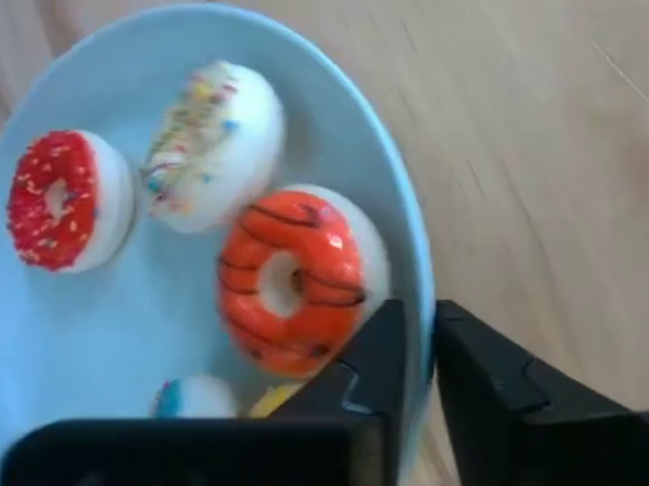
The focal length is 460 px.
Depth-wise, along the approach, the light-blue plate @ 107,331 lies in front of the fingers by 0.044 m.
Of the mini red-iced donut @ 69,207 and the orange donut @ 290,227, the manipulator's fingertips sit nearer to the orange donut.
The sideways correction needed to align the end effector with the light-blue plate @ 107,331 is 0.109 m left.
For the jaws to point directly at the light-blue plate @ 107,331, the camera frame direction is down.
